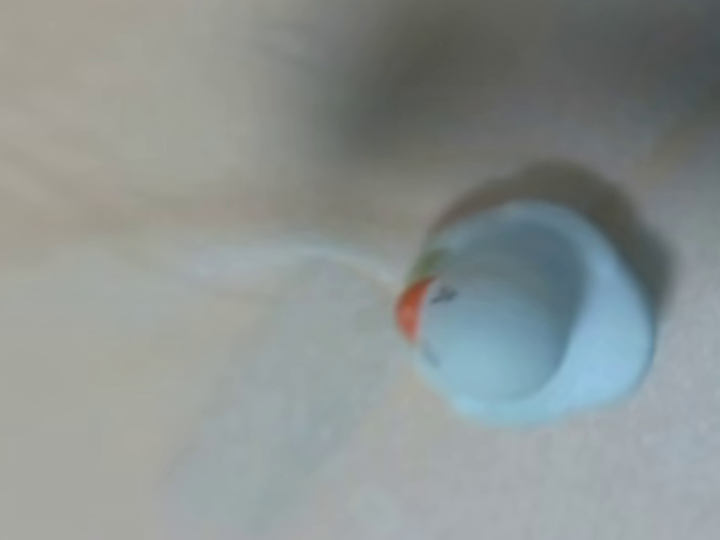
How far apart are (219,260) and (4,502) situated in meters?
0.07

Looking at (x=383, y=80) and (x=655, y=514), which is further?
(x=655, y=514)

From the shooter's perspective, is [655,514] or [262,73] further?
[655,514]

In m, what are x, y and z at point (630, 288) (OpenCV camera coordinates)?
(0.055, 0.004, 0.221)

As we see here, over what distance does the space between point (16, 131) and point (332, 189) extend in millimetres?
64

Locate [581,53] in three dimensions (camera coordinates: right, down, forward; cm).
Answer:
(4.4, -4.3, 21.7)

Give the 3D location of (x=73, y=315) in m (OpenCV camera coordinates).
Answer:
(-0.061, 0.010, 0.224)

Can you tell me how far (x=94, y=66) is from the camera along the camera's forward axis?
21.0cm

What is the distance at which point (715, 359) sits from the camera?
9.32 inches

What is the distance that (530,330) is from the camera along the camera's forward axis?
0.20 meters

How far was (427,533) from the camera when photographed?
24.4cm

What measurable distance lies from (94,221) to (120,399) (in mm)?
40

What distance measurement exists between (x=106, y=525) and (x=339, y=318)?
71 mm

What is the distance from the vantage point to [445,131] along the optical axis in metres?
0.22

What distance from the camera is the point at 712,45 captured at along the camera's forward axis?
218 mm

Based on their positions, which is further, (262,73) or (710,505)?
(710,505)

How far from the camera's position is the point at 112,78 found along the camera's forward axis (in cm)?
21.1

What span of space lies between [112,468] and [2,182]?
6.7 cm

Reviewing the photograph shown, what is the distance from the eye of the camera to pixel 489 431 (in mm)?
238

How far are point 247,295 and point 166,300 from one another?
1.7cm

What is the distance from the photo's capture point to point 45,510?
0.24 meters
